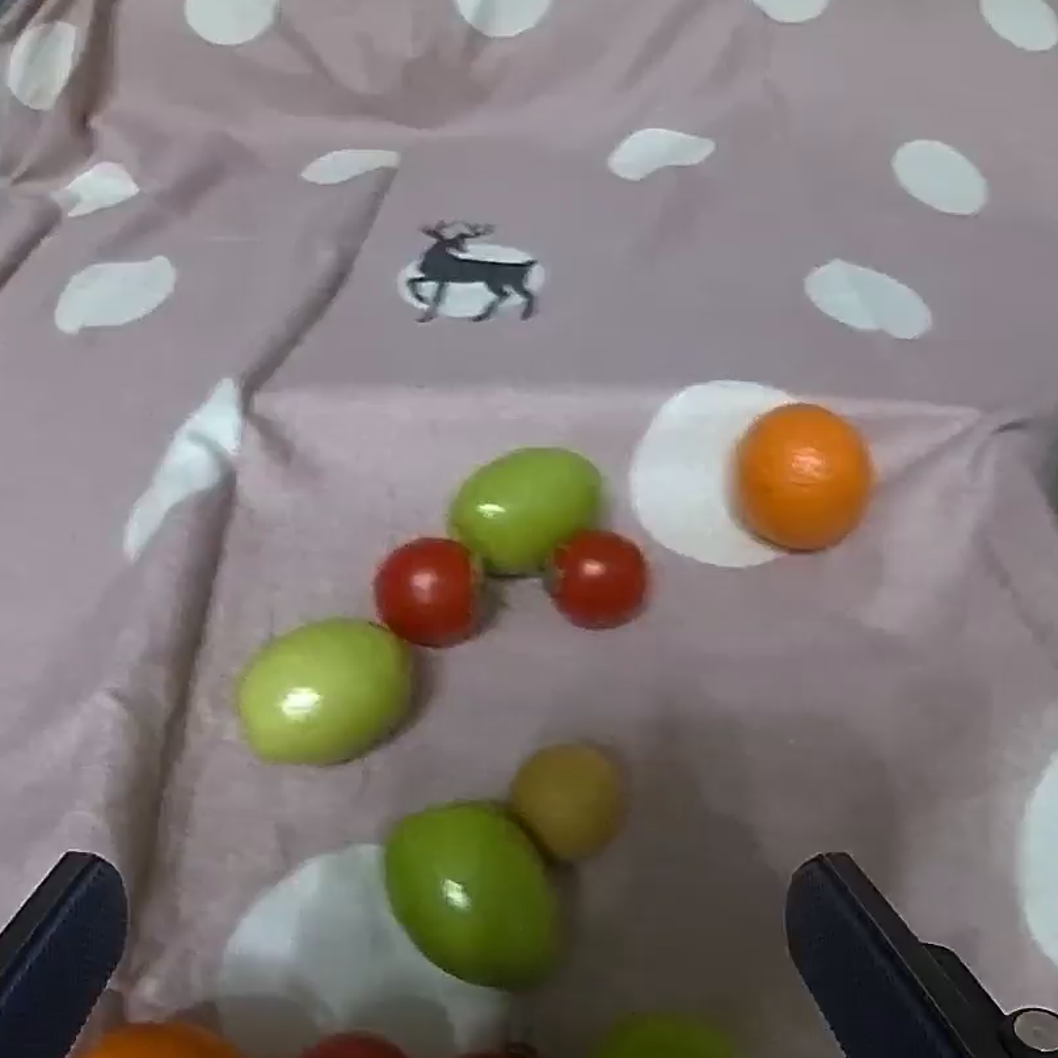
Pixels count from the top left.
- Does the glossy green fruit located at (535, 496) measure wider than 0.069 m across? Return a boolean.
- False
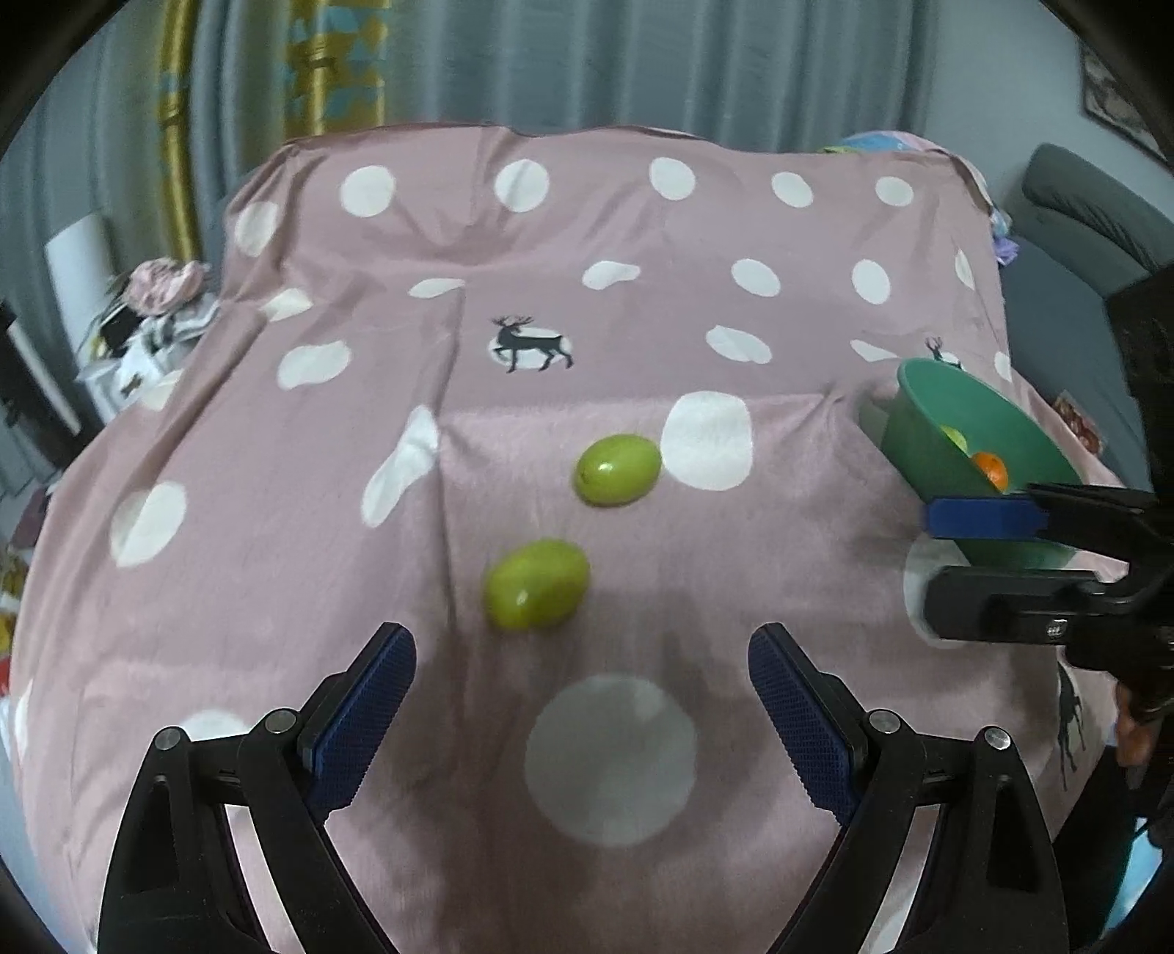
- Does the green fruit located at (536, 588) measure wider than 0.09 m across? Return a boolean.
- False
